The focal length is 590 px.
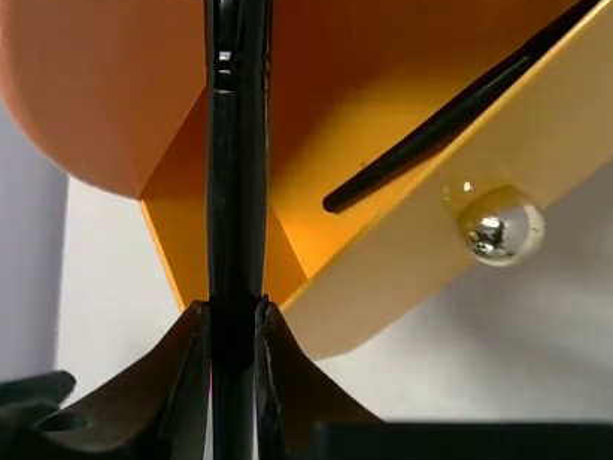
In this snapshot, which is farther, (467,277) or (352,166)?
(467,277)

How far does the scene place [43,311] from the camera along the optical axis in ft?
2.452

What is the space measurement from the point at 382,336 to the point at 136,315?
31.3 centimetres

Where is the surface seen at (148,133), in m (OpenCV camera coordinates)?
(-0.059, -0.036, 0.215)

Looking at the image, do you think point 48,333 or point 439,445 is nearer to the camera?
point 439,445

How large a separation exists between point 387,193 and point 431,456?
0.212 m

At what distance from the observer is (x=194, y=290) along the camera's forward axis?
0.228 m

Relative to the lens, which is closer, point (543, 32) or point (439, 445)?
point (439, 445)

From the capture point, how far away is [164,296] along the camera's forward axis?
1.793 ft

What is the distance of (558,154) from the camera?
16.5 cm

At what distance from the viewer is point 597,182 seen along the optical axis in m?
0.282

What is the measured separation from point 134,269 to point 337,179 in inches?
15.13

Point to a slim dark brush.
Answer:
[455, 130]

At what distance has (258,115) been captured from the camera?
119 mm

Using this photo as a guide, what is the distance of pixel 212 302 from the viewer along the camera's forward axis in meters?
0.134

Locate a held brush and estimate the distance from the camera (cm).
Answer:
(236, 108), 11.6 cm

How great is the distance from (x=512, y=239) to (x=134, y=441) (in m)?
0.130

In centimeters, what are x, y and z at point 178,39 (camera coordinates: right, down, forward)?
(-4.1, -6.1, 18.6)

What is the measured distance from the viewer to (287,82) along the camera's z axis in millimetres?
281
